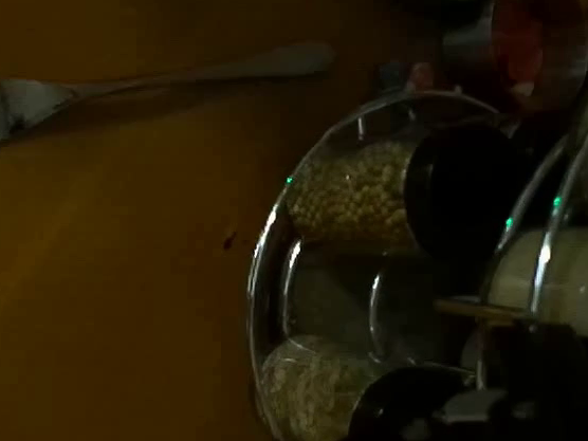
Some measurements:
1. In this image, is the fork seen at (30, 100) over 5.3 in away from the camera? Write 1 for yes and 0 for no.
1
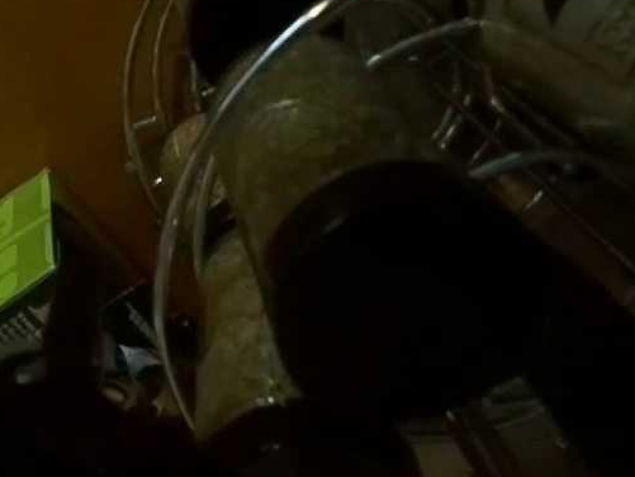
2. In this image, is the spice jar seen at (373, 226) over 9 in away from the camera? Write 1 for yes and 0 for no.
0
